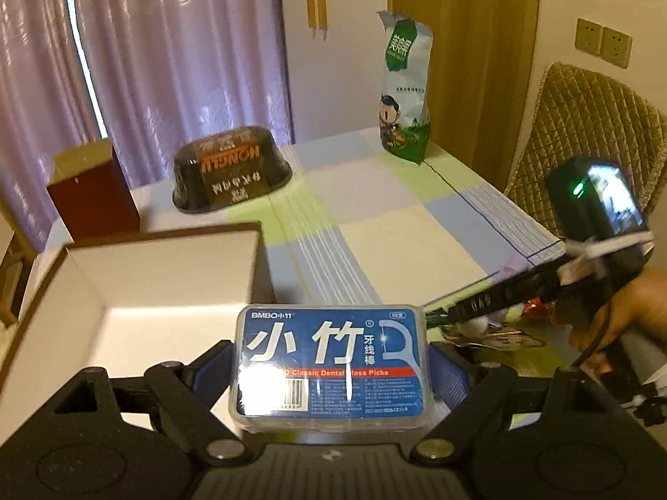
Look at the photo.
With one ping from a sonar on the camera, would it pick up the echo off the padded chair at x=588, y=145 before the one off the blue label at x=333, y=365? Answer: no
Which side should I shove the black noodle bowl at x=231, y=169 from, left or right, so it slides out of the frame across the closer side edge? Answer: right
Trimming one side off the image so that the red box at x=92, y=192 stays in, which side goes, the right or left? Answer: right
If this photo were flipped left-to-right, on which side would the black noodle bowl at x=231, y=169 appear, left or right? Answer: right
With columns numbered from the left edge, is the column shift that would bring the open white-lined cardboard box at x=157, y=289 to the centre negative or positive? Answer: positive
